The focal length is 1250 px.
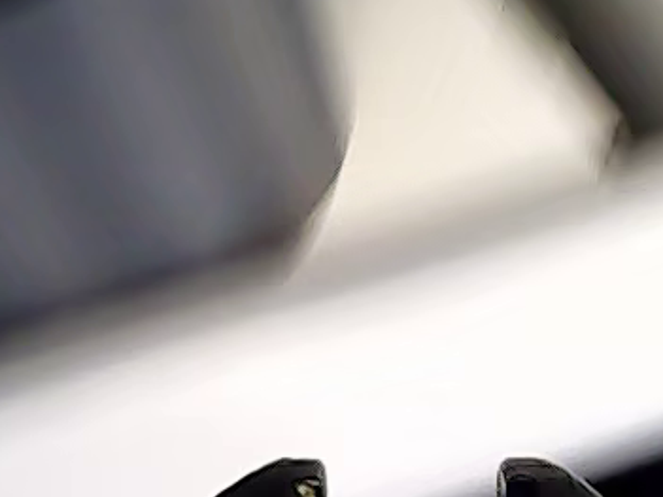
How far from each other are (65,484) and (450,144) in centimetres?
12.2

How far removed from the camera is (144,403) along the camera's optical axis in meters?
0.27

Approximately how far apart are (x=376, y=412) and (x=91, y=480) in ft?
0.20

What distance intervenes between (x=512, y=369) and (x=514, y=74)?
0.09 m

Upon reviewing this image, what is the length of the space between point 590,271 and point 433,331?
3.8 cm

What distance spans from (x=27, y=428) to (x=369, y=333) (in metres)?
0.08

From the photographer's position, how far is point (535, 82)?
12.28 inches

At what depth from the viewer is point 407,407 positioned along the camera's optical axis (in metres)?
0.26

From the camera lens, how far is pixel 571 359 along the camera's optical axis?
0.859 ft

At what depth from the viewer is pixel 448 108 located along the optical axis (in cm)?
31.1

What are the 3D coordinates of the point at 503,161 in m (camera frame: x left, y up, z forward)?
(-0.042, 0.021, 0.299)

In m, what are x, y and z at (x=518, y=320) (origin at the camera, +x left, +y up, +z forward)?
(-0.041, -0.016, 0.270)

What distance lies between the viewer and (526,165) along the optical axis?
29.7 centimetres

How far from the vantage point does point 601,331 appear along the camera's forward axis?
0.27 metres

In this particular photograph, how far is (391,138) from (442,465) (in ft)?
0.30

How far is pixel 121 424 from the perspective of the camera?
0.27 meters

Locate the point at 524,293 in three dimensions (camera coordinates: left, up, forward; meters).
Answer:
(-0.043, -0.010, 0.274)

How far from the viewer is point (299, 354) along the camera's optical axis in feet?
0.89
